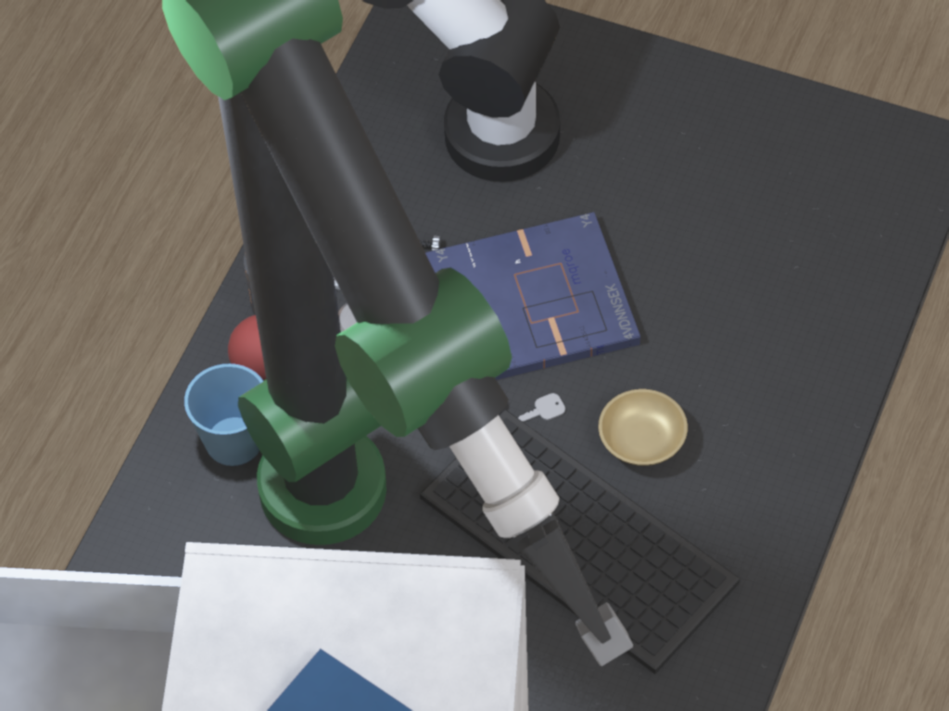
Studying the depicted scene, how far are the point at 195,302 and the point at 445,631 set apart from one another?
1.736m

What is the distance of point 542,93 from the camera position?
3035mm

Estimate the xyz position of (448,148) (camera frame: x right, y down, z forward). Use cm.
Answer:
(-2.8, -22.3, 302.7)

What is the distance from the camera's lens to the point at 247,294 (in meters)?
2.943

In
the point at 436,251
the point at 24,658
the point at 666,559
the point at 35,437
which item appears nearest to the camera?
the point at 24,658

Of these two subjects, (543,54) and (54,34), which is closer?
(543,54)

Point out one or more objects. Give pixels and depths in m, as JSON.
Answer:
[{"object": "key", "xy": [546, 408], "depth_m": 2.853}, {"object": "keyboard", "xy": [604, 546], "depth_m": 2.751}]

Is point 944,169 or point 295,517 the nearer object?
point 295,517

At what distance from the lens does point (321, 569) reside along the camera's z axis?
2227 mm

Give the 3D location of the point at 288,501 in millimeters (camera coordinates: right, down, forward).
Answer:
(-182, 143, 2764)

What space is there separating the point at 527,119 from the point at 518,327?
0.239 metres

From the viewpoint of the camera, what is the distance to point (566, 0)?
163.16 inches

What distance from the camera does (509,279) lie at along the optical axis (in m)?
2.926

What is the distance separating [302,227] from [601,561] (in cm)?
54.2

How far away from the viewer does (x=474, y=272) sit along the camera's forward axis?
9.619 feet

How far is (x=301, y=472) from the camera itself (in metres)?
2.652

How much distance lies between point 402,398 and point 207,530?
0.646 m

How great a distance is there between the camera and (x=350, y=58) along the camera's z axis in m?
3.113
